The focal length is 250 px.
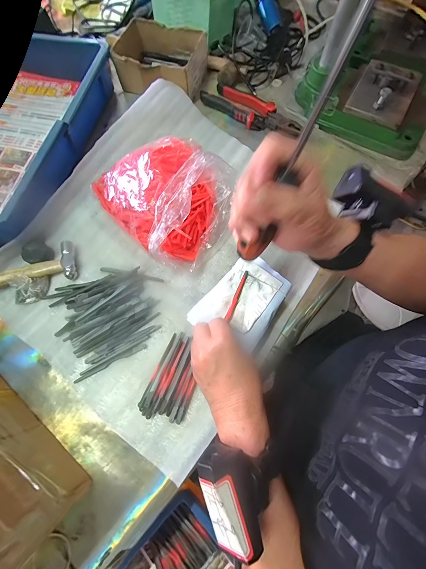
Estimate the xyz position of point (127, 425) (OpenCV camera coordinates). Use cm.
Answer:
(-11.0, 18.1, 32.1)

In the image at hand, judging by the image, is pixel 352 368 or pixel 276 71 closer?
pixel 352 368

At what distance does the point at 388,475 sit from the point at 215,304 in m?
0.225

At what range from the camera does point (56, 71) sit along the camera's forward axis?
0.535 meters

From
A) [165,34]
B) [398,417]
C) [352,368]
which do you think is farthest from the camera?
[165,34]

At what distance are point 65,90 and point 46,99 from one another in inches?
1.73

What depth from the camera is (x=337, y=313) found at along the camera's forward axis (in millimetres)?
408

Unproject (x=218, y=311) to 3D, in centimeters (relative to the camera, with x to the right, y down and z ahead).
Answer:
(0.8, 3.5, 32.6)

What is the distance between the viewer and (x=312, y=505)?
19.3 centimetres

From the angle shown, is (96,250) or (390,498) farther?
(96,250)

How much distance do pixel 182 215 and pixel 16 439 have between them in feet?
1.049

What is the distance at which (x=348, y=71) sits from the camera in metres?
0.517

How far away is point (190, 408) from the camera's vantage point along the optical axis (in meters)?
0.327

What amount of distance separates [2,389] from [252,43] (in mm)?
816

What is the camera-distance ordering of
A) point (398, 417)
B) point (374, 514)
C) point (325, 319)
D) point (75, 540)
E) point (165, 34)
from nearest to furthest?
1. point (374, 514)
2. point (398, 417)
3. point (75, 540)
4. point (325, 319)
5. point (165, 34)

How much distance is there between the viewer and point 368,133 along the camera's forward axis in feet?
1.548

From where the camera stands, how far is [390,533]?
0.473 ft

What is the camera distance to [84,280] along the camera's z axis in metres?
0.387

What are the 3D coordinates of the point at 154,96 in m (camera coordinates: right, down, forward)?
(-0.106, -0.343, 0.454)

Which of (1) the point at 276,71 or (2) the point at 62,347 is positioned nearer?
(2) the point at 62,347

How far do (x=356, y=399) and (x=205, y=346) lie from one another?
143 mm

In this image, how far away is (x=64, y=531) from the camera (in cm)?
28.7

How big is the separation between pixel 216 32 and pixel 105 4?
14.54 inches
